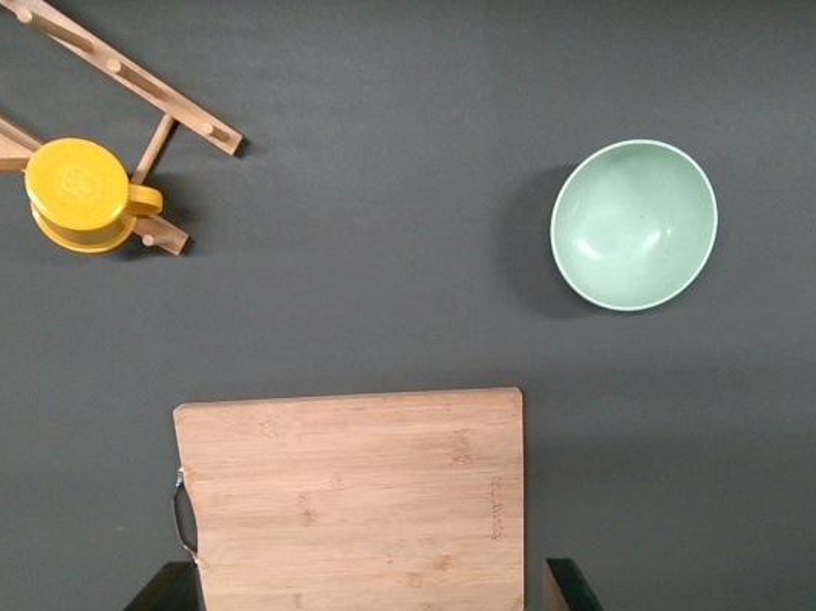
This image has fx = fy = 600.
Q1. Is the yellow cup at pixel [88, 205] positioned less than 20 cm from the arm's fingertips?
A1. nope

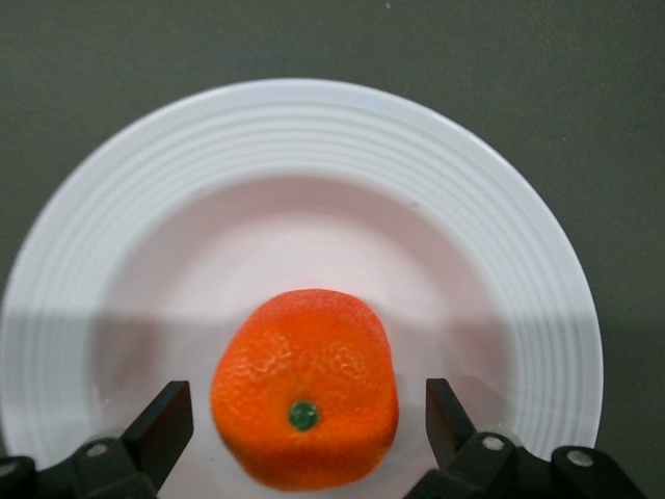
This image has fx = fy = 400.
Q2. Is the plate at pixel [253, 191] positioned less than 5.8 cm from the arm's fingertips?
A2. nope

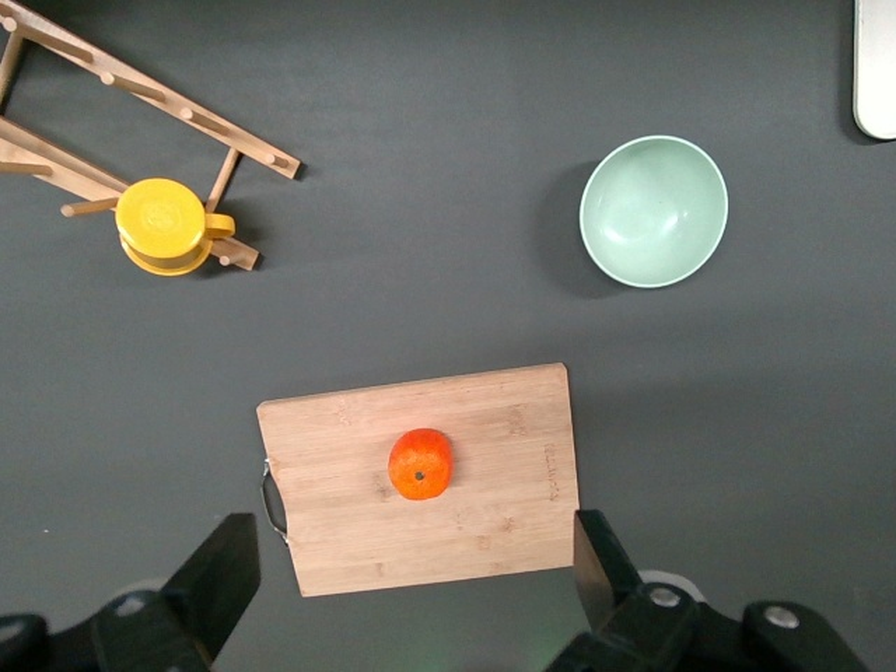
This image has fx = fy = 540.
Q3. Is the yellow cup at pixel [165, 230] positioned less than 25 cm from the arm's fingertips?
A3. nope

